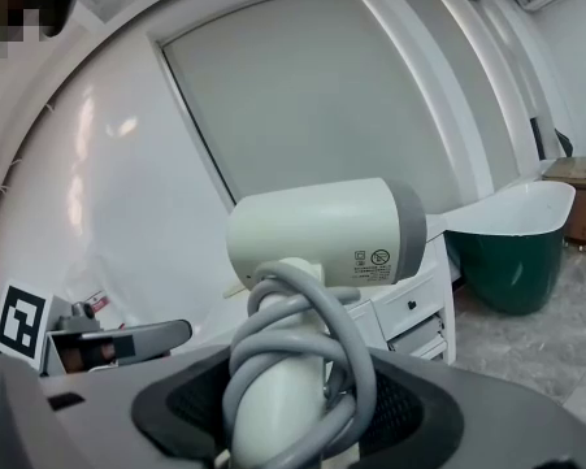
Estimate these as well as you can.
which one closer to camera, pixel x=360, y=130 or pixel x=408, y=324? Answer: Pixel x=408, y=324.
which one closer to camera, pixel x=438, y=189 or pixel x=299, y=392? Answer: Pixel x=299, y=392.
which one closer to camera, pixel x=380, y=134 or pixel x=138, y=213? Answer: Pixel x=138, y=213.
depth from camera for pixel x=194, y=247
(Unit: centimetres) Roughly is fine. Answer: About 105 cm.
